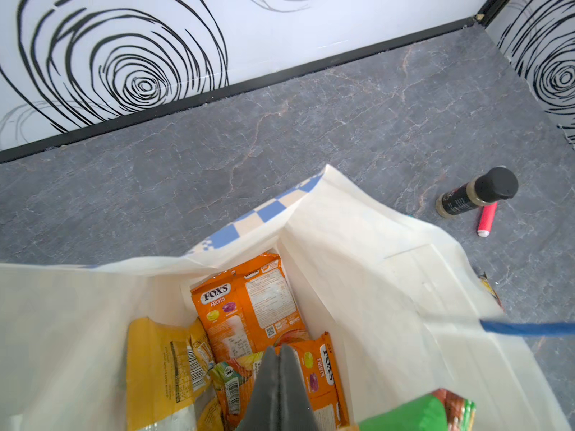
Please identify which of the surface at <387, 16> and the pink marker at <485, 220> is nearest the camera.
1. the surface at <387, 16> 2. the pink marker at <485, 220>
2. the pink marker at <485, 220>
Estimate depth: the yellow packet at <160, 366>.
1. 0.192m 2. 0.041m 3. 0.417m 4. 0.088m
1. 0.192m
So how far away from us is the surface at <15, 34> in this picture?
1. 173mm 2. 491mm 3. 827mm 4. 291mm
4. 291mm
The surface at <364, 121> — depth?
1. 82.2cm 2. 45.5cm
2. 45.5cm
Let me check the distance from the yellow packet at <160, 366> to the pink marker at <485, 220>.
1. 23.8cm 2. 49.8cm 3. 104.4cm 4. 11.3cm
2. 49.8cm
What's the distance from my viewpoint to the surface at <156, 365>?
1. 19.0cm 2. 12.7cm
1. 19.0cm
